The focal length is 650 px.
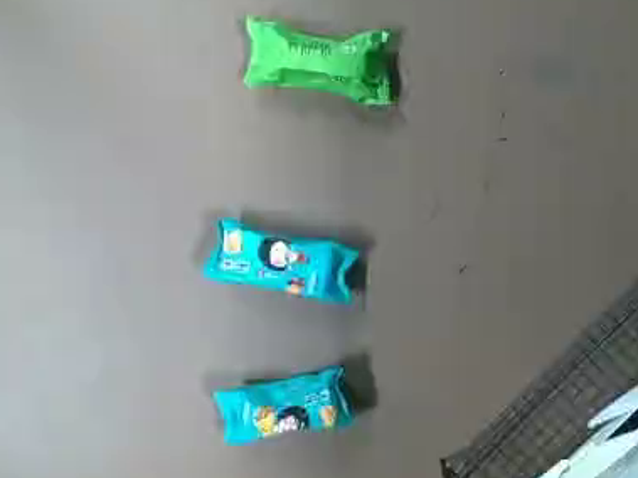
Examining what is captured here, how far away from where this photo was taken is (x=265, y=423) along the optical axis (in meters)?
0.570

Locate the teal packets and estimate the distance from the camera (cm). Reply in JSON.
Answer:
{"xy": [281, 260], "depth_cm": 56.3}

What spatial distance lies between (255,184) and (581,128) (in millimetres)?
287

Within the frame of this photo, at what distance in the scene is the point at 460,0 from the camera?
22.28 inches

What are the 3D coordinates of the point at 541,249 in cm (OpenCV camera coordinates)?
(19.4, 1.0, 56.9)

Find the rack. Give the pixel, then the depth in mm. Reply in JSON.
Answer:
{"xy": [487, 462], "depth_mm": 583}

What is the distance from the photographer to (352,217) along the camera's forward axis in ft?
1.933

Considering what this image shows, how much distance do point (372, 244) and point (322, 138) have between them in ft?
0.343

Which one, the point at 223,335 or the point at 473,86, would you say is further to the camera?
the point at 223,335

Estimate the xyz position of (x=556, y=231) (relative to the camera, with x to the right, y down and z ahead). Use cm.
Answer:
(20.6, -0.6, 56.7)

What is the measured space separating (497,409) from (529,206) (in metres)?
0.185

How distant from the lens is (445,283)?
1.908 ft

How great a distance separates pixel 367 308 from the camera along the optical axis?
59.2 centimetres

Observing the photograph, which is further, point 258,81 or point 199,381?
point 199,381

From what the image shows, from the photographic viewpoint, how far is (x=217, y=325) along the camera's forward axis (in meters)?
0.609

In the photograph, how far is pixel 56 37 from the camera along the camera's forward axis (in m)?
0.608

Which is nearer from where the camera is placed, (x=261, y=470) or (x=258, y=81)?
(x=258, y=81)

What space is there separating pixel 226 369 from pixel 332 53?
0.983ft

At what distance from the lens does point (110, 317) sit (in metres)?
0.619
